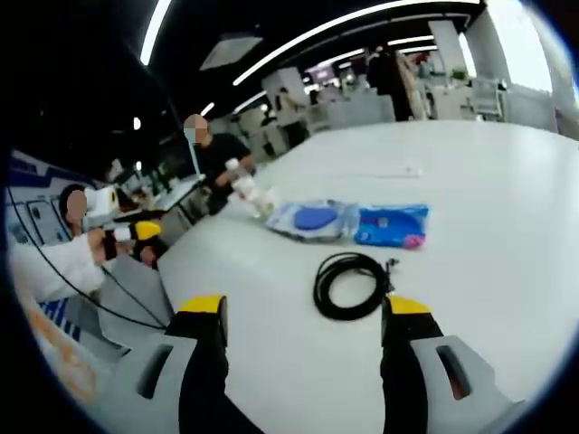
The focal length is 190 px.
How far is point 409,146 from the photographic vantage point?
0.567 m

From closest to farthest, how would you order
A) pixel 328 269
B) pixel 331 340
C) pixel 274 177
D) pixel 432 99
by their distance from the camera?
pixel 331 340
pixel 328 269
pixel 274 177
pixel 432 99

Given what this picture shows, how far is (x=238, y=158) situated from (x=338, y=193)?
45.40 inches

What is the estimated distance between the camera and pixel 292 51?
3.392 metres

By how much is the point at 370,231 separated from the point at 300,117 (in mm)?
3613

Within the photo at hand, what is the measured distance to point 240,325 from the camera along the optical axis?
0.264 metres

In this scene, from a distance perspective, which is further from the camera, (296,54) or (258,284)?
(296,54)

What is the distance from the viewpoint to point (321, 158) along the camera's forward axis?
30.44 inches

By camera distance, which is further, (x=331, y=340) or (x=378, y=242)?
(x=378, y=242)

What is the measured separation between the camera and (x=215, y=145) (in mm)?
1303

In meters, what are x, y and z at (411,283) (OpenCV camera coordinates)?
(0.153, 0.100, 0.220)

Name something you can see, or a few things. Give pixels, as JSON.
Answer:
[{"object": "coiled black cable", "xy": [354, 284]}]

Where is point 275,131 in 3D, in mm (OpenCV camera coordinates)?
(-612, -1960, 4383)

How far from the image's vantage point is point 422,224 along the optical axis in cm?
27.1

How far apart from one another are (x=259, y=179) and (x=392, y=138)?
616 mm

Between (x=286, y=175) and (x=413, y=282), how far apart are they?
0.631 metres

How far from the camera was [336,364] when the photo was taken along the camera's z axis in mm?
171

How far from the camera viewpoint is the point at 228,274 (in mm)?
387
